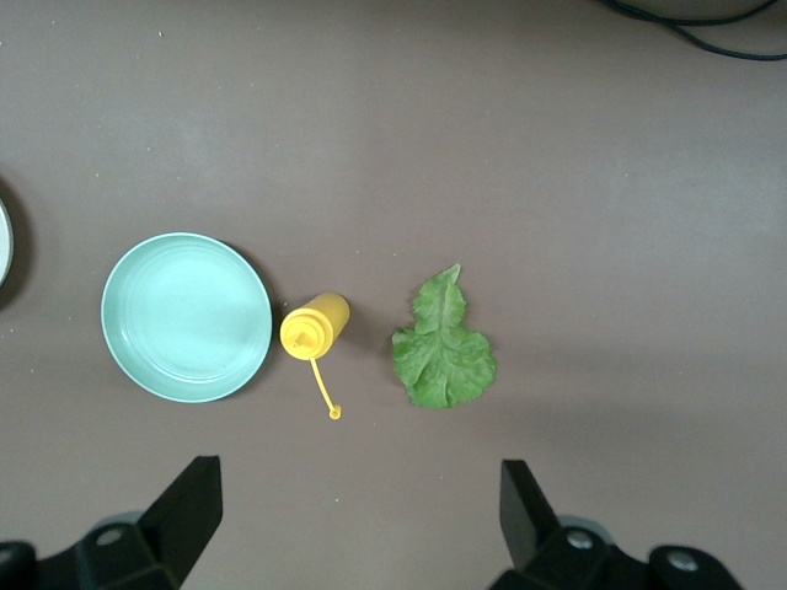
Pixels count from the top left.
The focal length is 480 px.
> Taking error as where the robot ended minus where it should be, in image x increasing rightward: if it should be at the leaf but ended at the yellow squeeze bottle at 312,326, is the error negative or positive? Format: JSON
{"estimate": "negative"}
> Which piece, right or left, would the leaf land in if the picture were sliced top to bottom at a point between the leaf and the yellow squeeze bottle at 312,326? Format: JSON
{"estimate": "right"}
